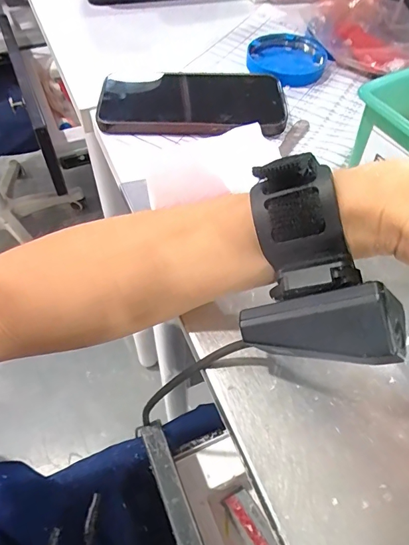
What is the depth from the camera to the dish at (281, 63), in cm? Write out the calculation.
Edges: (246, 59), (327, 59)
Real span across the line of sight ≈ 8.3 cm
Apparent span = 327 − 246 = 81 px
Focal length ≈ 400 px
Depth = focal length × real span ÷ apparent span = 400 × 8.3 ÷ 81 = 41.0 cm
